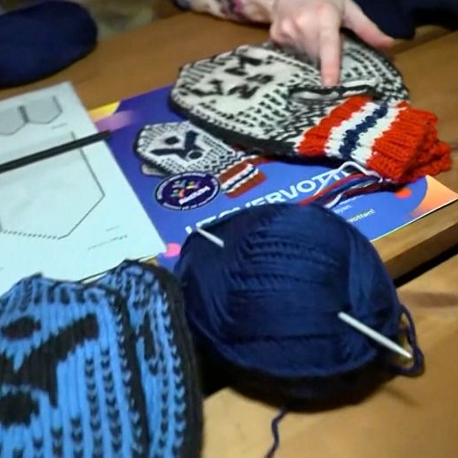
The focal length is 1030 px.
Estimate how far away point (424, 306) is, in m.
0.70
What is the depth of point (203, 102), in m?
0.87
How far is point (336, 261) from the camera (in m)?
0.62
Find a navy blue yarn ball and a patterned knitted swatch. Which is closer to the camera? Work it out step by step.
Navy blue yarn ball: pixel (289, 299), depth ≈ 60.7 cm
Patterned knitted swatch: pixel (313, 110), depth ≈ 83.5 cm
Compare the depths: 60.7 < 83.5
Answer: navy blue yarn ball
